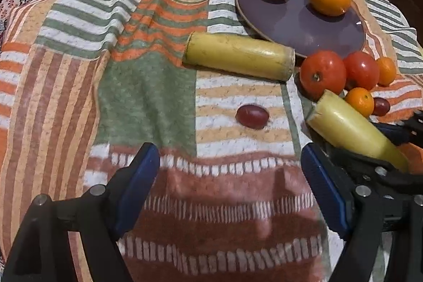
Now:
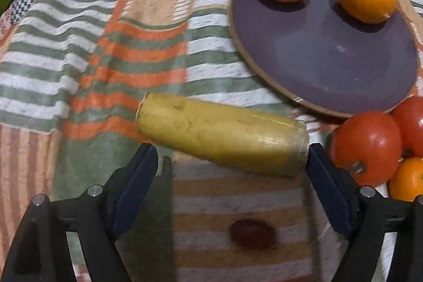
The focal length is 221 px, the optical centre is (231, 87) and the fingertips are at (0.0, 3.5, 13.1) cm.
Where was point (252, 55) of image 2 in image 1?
[251, 21]
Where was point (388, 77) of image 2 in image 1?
[341, 46]
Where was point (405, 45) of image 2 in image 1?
[356, 28]
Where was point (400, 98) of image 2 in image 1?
[348, 53]
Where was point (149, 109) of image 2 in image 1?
[198, 35]
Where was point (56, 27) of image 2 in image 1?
out of view
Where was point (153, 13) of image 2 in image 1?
out of view
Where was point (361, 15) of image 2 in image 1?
[324, 9]
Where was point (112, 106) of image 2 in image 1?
[154, 39]
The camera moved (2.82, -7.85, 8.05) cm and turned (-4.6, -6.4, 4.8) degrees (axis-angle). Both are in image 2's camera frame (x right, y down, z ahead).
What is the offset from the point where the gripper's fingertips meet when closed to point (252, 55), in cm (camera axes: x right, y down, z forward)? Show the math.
Match in image 1: (251, 21)
Lens distortion: small
With the camera's turn undone = (251, 21) rotated by (4.6, 6.4, -4.8) degrees = (271, -3)
Disparity in y = -3 − 55 = -58 px
Pixels from centre = -3 − 87 = -90 px
Depth = (focal length × move down − pixels from centre × move ahead) ÷ disparity = (221 × (-7.85) − (-90) × 8.05) ÷ (-58) = (-1734.85 − (-724.5)) ÷ (-58) = -1010.35 ÷ (-58) = 17.4 cm
Right of the camera = (x − centre x) × depth ÷ focal length = (252 − 231) × 17.4 ÷ 221 = 1.7 cm
Down from the camera = (y − centre y) × depth ÷ focal length = (55 − 87) × 17.4 ÷ 221 = -2.5 cm
From the fingertips = (right, down, depth) − fingertips = (1.7, -2.5, 17.4) − (0.0, 3.5, 13.1) = (1.7, -6.0, 4.3) cm
Between the fingers? no
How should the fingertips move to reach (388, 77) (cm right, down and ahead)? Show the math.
Match in image 1: (341, 46)
Lens distortion: too large to triangulate
Estimated depth ≈ 16.2 cm
Right of the camera ≈ 14.1 cm
Down from the camera ≈ -0.9 cm
From the fingertips = (right, down, depth) − fingertips = (14.1, -0.9, 16.2) − (0.0, 3.5, 13.1) = (14.1, -4.4, 3.1) cm
Between the fingers? no
